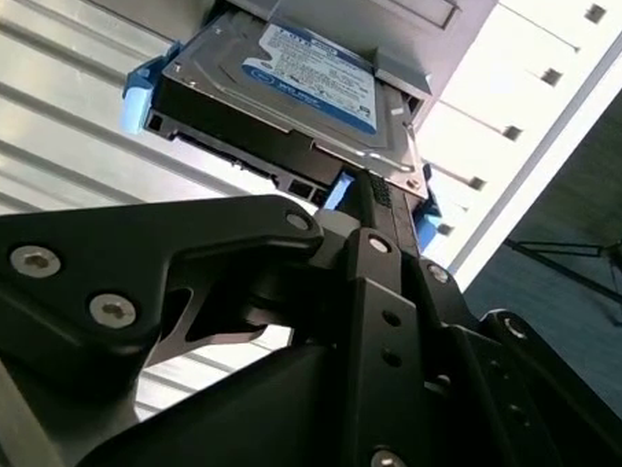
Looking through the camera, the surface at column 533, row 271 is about 54 inches away.
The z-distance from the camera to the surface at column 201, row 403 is 3 inches.
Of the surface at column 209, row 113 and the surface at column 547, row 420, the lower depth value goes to the surface at column 547, row 420.
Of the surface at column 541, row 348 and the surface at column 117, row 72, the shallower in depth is the surface at column 541, row 348.
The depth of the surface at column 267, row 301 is 5 inches.
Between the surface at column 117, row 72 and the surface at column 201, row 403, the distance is 12 inches.
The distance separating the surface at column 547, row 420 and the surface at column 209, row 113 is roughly 5 inches.
